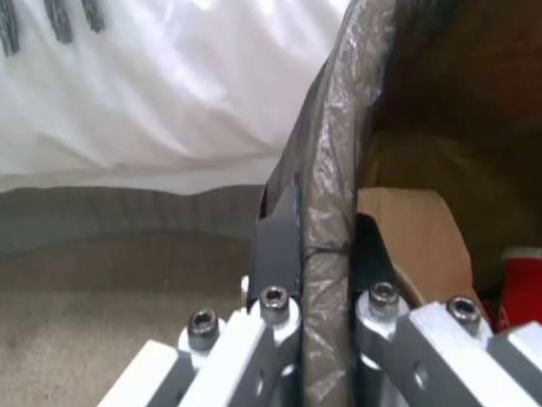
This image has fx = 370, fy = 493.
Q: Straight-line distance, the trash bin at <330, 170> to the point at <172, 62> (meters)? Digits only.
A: 0.306
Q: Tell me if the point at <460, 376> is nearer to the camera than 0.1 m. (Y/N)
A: Y
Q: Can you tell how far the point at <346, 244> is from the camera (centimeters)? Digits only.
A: 11.2
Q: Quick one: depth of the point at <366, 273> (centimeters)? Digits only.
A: 11.2
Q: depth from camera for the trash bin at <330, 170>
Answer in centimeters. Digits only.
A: 11.4
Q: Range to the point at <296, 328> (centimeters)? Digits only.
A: 10.0
